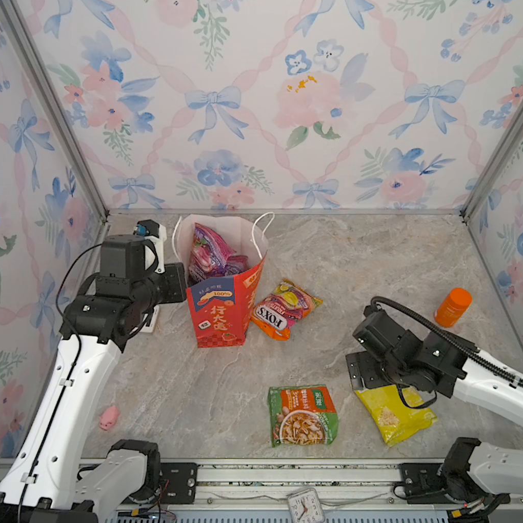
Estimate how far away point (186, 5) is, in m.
0.82
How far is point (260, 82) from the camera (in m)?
0.95
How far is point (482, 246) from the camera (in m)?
1.20
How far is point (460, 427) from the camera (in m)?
0.82
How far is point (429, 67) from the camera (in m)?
0.92
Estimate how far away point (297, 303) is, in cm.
97.0
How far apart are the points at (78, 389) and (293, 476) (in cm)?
51.5
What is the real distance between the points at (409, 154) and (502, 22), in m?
0.36
